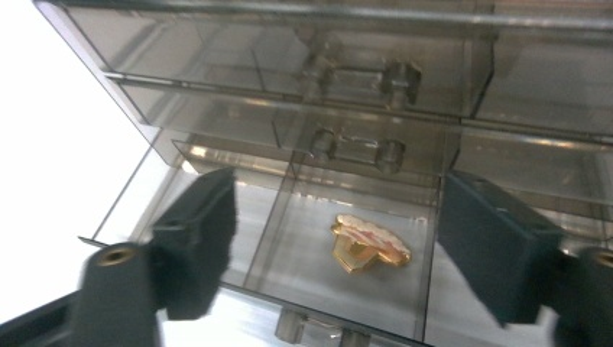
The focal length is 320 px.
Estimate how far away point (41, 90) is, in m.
0.258
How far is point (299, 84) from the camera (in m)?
0.108
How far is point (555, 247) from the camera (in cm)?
6.2
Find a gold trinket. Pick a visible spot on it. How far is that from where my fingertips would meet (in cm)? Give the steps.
Where the fingertips would meet: pixel (330, 191), depth ≈ 11.2 cm
Gold trinket: pixel (366, 243), depth ≈ 14.2 cm
Forward = object depth − fingertip depth = 14.2 − 11.2 = 3.0 cm
Right of the fingertips ≈ 1.8 cm
Down from the fingertips ≈ 2.5 cm
Distance = √(forward² + right² + down²) = √(3.0² + 1.8² + 2.5²) = 4.3 cm
